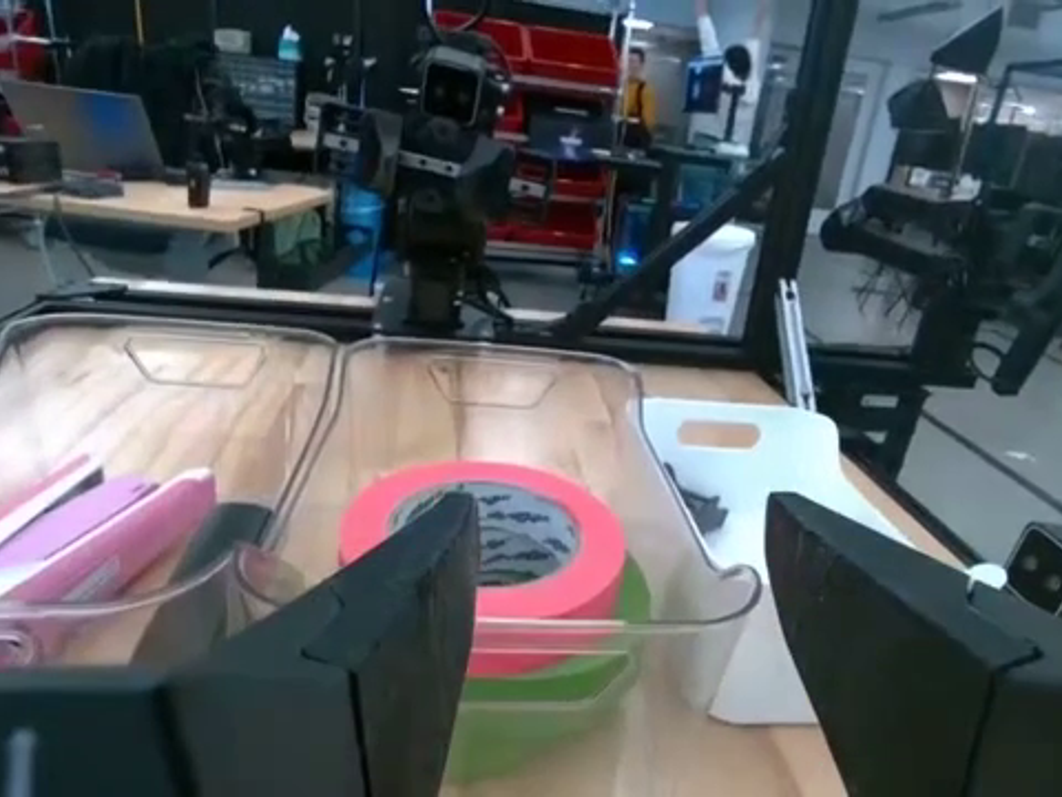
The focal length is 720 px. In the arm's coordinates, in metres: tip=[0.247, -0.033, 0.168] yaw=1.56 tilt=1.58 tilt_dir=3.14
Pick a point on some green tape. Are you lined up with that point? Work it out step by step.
Green tape: pixel (505, 733)
Spot straight below the gripper: below the picture
Gap right in the picture ≈ -0.014 m
Gap up in the picture ≈ 0.123 m
Picture right, in the arm's axes = (cos(yaw), sin(yaw)) = (cos(1.56), sin(1.56)) = (0.011, 1.000)
Picture up, in the arm's axes = (-sin(yaw), cos(yaw)) = (-1.000, 0.011)
Move = gap right × picture right + gap up × picture up = -0.014 × (0.011, 1.000) + 0.123 × (-1.000, 0.011) = (-0.123, -0.013) m
Goal = tip + move = (0.247, -0.033) + (-0.123, -0.013) = (0.124, -0.046) m
Length of the move = √((-0.123)² + (-0.013)²) = 0.124 m
Lined up (within 0.02 m)? 0.124 ≥ 0.02, so no
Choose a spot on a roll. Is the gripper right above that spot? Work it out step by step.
Roll: pixel (549, 530)
Spot straight below the gripper: below the picture
Gap right in the picture ≈ -0.005 m
Gap up in the picture ≈ 0.178 m
Picture right, in the arm's axes = (cos(yaw), sin(yaw)) = (cos(1.56), sin(1.56)) = (0.011, 1.000)
Picture up, in the arm's axes = (-sin(yaw), cos(yaw)) = (-1.000, 0.011)
Move = gap right × picture right + gap up × picture up = -0.005 × (0.011, 1.000) + 0.178 × (-1.000, 0.011) = (-0.178, -0.003) m
Goal = tip + move = (0.247, -0.033) + (-0.178, -0.003) = (0.069, -0.036) m
Length of the move = √((-0.178)² + (-0.003)²) = 0.178 m
Lined up (within 0.02 m)? 0.178 ≥ 0.02, so no
